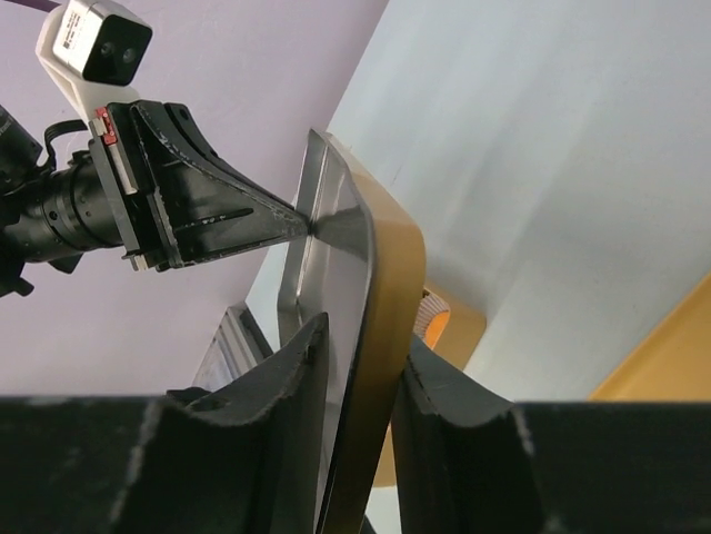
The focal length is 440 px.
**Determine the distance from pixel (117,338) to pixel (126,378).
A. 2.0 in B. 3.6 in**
B

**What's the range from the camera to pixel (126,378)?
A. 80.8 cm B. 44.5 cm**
A

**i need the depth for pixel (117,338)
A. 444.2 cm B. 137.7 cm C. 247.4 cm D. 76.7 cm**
D

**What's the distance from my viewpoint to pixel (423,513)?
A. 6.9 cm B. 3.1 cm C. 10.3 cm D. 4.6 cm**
A

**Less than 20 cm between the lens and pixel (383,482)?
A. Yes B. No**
B

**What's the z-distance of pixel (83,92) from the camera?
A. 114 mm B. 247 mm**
B

